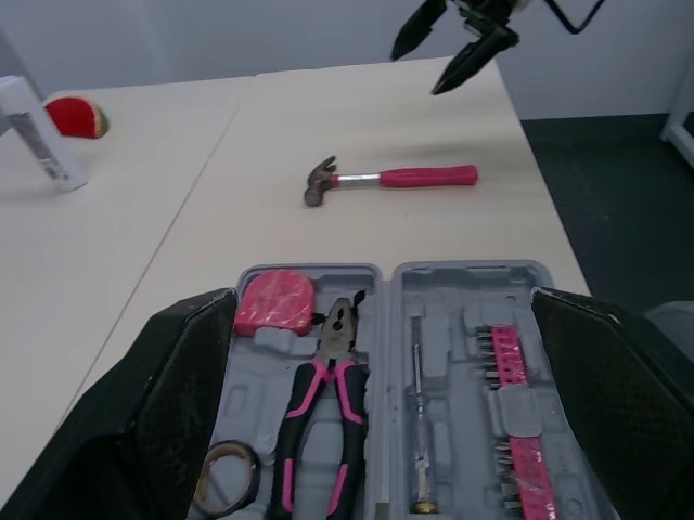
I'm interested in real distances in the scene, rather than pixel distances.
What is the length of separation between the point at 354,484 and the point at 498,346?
0.418 feet

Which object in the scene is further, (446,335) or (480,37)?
(480,37)

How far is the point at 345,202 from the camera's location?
0.442 metres

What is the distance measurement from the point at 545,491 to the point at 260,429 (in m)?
0.168

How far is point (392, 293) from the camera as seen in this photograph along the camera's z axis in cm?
32.5

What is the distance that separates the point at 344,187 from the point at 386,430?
279 millimetres

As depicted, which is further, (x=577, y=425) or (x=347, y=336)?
(x=347, y=336)

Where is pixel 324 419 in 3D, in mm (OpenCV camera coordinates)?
(-16, 102, 270)

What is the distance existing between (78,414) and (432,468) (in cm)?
22.5

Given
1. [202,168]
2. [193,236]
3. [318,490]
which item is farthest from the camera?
[202,168]

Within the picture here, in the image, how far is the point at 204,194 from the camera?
0.496 metres

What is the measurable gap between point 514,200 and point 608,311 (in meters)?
0.355

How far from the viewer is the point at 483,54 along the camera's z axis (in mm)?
378

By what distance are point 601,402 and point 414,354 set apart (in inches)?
8.57

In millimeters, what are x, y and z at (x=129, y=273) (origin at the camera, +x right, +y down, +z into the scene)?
(-219, 13, 416)

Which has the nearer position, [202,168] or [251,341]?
[251,341]

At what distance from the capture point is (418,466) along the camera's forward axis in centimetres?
24.1

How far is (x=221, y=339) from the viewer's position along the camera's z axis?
87 millimetres

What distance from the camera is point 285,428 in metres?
0.260

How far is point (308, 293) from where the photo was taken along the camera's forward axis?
0.336 meters

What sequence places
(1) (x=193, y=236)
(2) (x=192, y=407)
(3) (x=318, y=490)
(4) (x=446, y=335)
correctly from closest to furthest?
(2) (x=192, y=407) < (3) (x=318, y=490) < (4) (x=446, y=335) < (1) (x=193, y=236)

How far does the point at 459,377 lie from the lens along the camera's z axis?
275 mm

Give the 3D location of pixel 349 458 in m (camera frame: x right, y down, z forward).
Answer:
(0.000, 0.115, 0.244)
